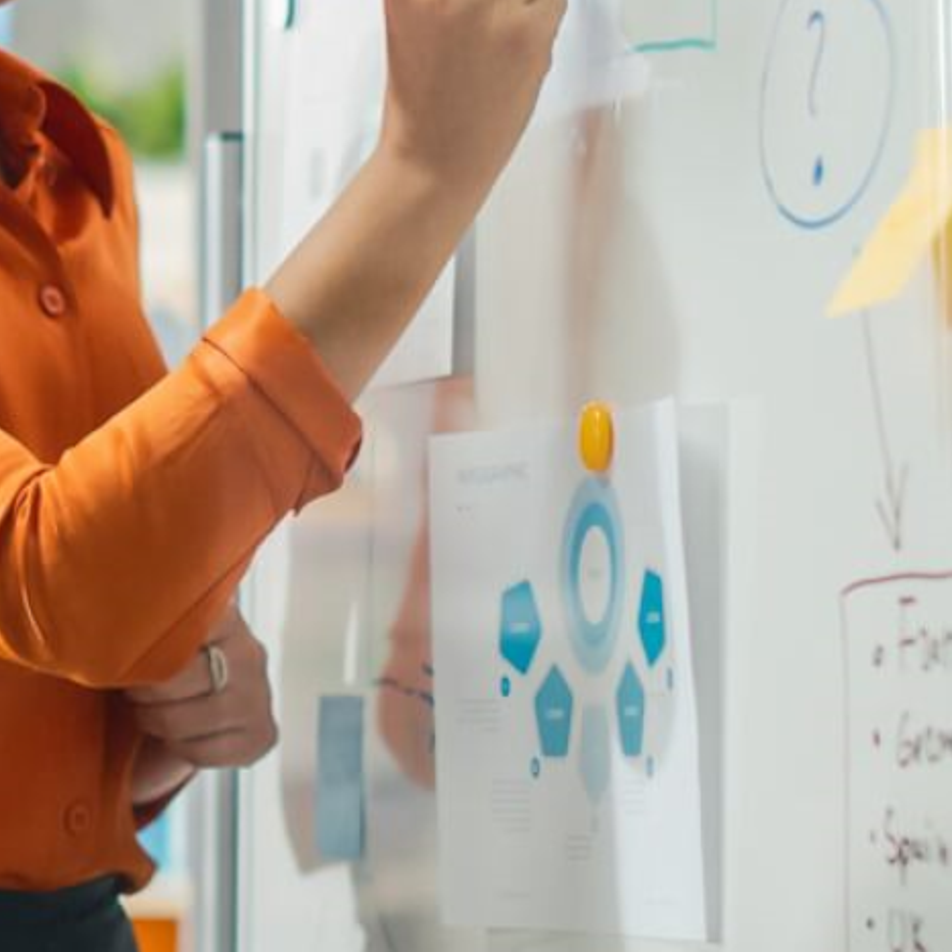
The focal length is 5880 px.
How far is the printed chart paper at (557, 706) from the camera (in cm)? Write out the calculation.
Edges: (595, 403), (595, 937)
Physical size ≈ 21.7 cm
Size in pixels = 937 - 403 = 534 px
Distance = focal length · physical size / size in pixels = 5880 · 21.7 / 534 = 238.9 cm
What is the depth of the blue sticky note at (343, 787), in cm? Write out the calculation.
Edges: (342, 692), (342, 863)
Physical size ≈ 7.7 cm
Size in pixels = 863 - 692 = 171 px
Distance = focal length · physical size / size in pixels = 5880 · 7.7 / 171 = 264.8 cm
